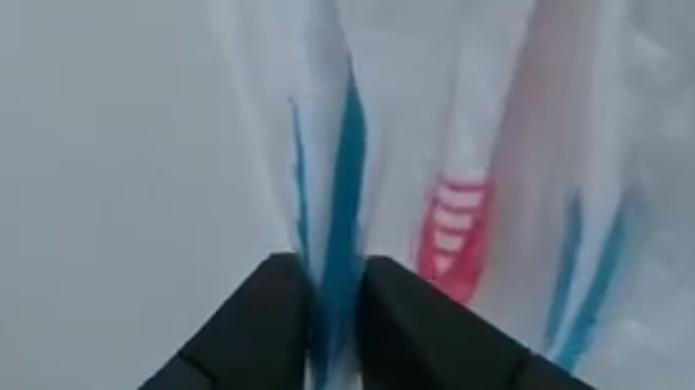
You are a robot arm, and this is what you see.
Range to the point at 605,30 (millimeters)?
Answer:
About 139 millimeters
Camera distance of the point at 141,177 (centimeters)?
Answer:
About 16.4 centimeters
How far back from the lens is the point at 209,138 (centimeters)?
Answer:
About 16.2 centimeters
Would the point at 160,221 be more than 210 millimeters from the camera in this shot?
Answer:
Nope
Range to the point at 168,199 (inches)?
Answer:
About 6.5 inches
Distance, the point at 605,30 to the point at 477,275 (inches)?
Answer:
About 1.9 inches
